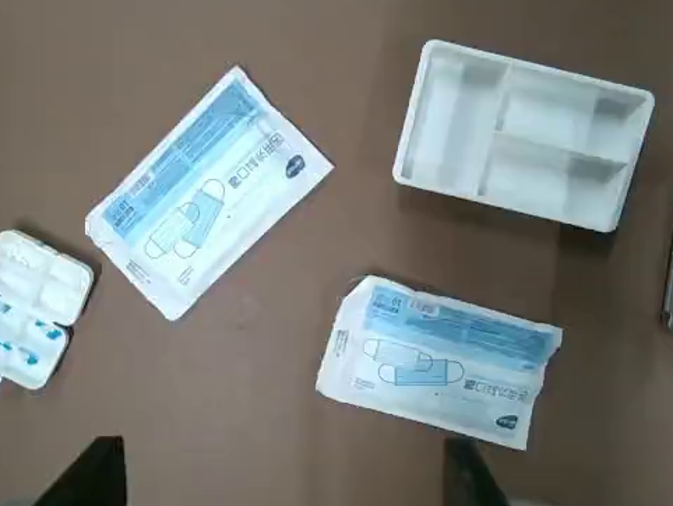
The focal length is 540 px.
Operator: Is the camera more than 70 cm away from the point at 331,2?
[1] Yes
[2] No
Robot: 2
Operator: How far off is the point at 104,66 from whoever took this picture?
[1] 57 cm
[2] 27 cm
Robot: 1
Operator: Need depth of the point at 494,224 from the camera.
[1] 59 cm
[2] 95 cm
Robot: 1
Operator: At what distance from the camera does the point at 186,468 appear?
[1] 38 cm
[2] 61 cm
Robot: 2
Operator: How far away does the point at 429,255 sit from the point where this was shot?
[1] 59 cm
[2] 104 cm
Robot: 1
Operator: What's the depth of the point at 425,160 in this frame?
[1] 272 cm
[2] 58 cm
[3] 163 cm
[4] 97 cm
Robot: 2
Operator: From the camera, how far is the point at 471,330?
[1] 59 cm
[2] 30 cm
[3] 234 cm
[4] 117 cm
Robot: 1
